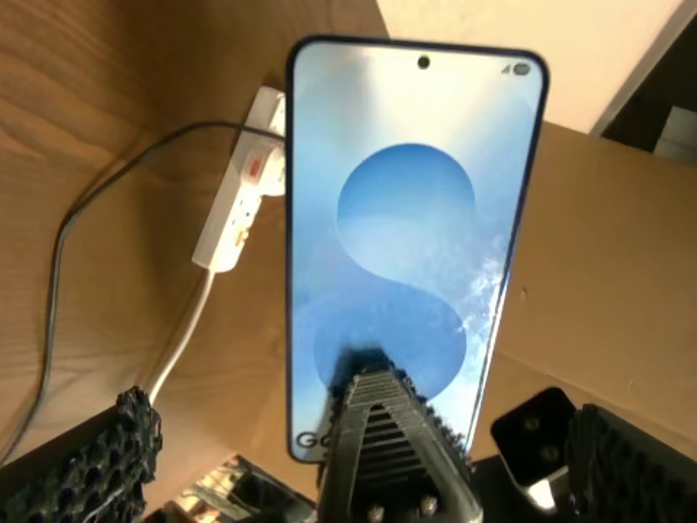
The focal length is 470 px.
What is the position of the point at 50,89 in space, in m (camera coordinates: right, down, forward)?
(-0.187, -0.108, 0.300)

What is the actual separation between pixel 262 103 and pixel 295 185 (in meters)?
0.394

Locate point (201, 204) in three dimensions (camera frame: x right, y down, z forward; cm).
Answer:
(-15.2, -5.9, 49.3)

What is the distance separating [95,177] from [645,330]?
0.776 metres

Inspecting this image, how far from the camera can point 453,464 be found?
0.584 feet

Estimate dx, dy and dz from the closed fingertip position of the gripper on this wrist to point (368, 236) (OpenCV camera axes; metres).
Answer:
(0.004, -0.042, 0.054)

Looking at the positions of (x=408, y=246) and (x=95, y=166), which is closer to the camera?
(x=408, y=246)

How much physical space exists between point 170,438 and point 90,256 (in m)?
0.352

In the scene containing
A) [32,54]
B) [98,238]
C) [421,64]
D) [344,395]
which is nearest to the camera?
[421,64]

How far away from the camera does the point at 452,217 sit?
0.485ft

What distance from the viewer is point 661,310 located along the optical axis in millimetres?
721

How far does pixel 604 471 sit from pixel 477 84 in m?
0.100

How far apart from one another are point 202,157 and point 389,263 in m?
0.363

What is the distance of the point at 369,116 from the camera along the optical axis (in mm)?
133

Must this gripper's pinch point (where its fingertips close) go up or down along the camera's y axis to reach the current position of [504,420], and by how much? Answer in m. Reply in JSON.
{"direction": "down", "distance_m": 0.043}

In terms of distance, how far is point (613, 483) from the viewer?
7.9cm

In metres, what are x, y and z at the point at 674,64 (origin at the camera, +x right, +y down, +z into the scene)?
(0.446, -0.270, 0.623)

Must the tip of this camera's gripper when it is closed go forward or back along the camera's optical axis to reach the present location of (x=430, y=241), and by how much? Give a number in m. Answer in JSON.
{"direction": "forward", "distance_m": 0.056}

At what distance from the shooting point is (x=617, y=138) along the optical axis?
2.571ft

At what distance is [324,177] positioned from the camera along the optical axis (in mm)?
141

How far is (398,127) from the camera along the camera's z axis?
13.5cm

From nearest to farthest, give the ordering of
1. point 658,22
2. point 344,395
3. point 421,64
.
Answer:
point 421,64, point 344,395, point 658,22

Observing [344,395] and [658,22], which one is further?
[658,22]

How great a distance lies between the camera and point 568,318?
768mm

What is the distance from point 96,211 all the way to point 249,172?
160 mm

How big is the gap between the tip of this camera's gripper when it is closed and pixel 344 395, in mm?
80
